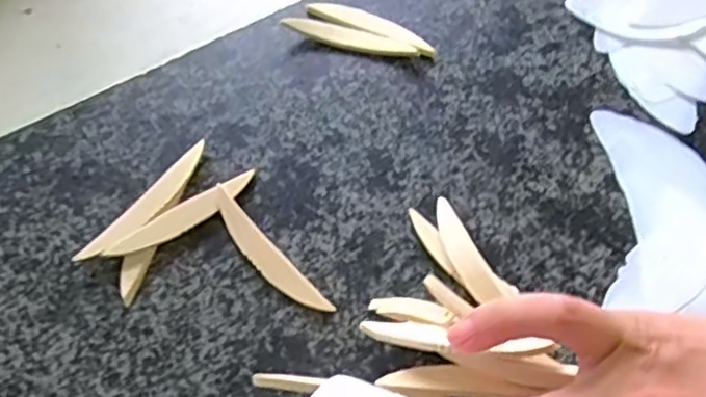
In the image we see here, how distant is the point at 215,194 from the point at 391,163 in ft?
0.30

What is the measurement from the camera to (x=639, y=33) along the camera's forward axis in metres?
0.39

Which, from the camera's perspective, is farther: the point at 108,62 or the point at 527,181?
the point at 108,62

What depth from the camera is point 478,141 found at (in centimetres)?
36.7

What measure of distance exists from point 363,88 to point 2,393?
232 millimetres

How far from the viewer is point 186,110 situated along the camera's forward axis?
1.272 feet

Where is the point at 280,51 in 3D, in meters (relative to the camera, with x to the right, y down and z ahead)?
(-0.042, -0.085, 0.403)

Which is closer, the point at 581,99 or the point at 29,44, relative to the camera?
the point at 581,99

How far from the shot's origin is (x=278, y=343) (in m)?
0.33

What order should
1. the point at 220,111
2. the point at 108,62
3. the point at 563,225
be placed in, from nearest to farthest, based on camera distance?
the point at 563,225 → the point at 220,111 → the point at 108,62

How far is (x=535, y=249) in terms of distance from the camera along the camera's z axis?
338 mm

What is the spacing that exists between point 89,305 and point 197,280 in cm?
5.2

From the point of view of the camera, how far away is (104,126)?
0.39 metres

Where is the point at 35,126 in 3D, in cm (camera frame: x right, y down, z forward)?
(-17.5, -4.0, 38.9)

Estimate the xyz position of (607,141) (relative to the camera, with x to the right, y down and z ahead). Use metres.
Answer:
(0.134, -0.030, 0.361)

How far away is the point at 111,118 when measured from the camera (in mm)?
387

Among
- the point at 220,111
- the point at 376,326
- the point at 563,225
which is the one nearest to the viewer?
the point at 376,326

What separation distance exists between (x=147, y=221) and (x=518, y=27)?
0.766ft

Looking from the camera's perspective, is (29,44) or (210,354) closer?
(210,354)

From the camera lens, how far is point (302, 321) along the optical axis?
12.94 inches

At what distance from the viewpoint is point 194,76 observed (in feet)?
1.30

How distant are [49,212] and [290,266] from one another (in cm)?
13.1

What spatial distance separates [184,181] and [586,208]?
0.675 ft
